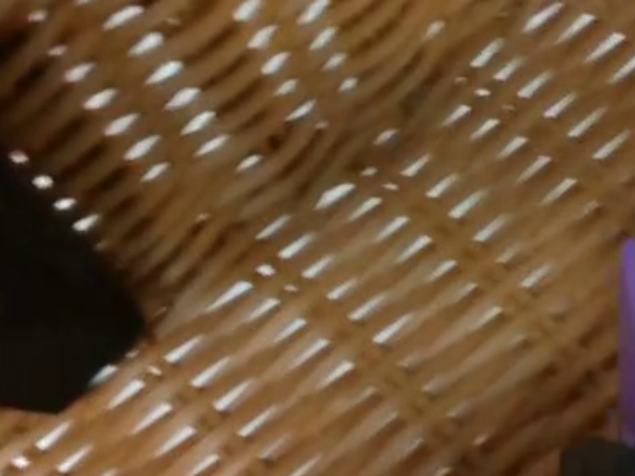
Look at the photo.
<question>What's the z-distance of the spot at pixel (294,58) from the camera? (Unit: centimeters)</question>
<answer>16.3 cm.</answer>
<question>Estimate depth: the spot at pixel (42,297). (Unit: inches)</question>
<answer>5.7 in.</answer>
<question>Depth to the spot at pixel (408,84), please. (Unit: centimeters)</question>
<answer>17.5 cm.</answer>
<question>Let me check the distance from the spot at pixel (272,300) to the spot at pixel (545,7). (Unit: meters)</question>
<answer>0.072 m.</answer>
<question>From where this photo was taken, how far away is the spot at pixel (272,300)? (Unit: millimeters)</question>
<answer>169 mm.</answer>
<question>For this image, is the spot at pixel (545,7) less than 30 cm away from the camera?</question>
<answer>Yes.</answer>
